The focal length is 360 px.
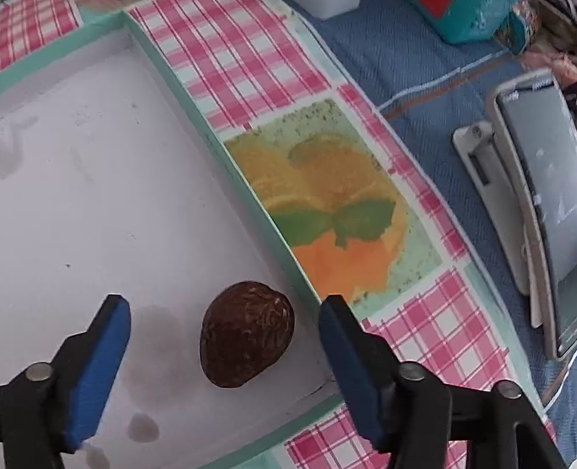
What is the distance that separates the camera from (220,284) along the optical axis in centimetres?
15.6

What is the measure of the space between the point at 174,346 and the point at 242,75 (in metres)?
0.15

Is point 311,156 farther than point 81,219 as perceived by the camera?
Yes

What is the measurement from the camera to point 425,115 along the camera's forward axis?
205mm

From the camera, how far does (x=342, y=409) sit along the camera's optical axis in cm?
15.1

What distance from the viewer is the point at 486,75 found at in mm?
231

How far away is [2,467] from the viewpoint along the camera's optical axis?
0.11m

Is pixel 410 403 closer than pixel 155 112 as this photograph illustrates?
Yes

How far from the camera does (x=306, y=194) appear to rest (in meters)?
0.18

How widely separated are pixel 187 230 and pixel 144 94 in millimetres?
85

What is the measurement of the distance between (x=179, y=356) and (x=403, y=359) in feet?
0.34

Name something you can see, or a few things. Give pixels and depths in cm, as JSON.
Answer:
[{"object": "avocado", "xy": [245, 333], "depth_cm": 12.4}]

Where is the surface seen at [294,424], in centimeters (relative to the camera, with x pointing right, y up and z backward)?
(0.5, -7.4, -12.6)

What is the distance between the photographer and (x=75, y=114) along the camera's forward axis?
0.17 metres

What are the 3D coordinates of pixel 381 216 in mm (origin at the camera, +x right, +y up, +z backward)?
(48, 9, -181)

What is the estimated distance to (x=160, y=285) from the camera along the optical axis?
152 millimetres

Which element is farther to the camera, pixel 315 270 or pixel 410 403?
pixel 315 270

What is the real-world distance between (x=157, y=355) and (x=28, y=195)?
109 millimetres
